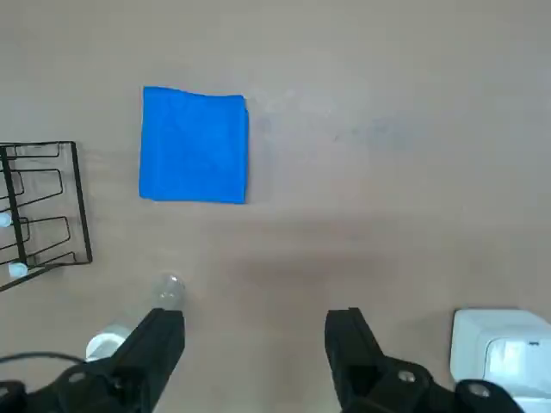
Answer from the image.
**Work out how far pixel [273, 297] is from the camera's viewpoint.**
0.629 metres

**depth of the bin at pixel [503, 348]**
0.518 metres

**Estimate the camera's range to pixel [292, 383].**
0.655 metres

**Along the viewing direction, how far away is pixel [201, 111]?**
0.561 metres

**How far off is pixel [288, 241] from whoever took this picture?**
0.612 metres

**please estimate depth for pixel [511, 46]**
0.554 metres

